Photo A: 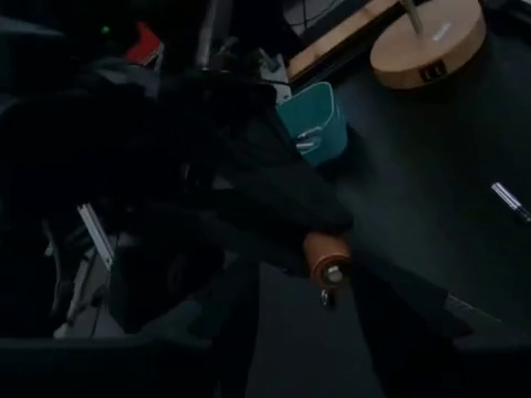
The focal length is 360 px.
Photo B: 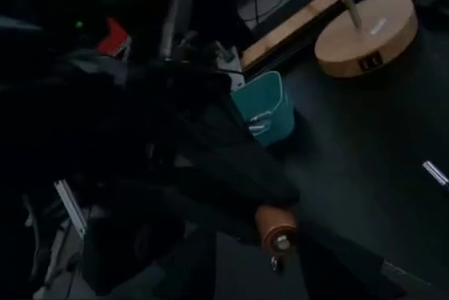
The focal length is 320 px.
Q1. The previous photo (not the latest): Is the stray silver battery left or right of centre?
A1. right

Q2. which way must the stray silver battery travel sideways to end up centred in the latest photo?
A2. left

